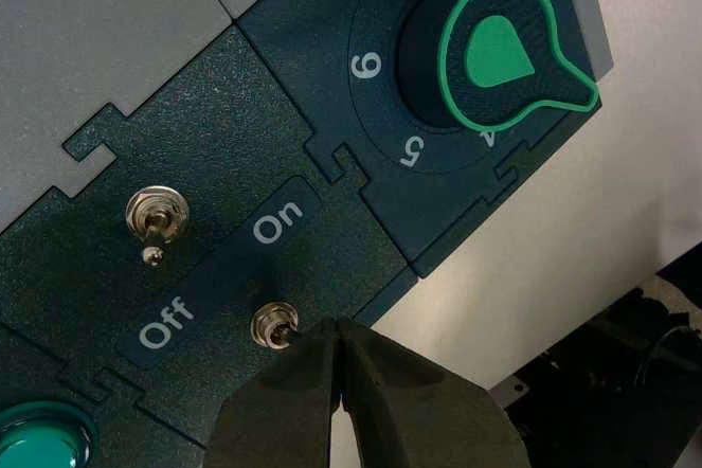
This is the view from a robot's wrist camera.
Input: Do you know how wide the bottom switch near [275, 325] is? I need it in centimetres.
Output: The bottom switch near [275, 325]: about 1.6 centimetres.
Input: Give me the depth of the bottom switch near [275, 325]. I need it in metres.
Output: 0.154 metres or so.
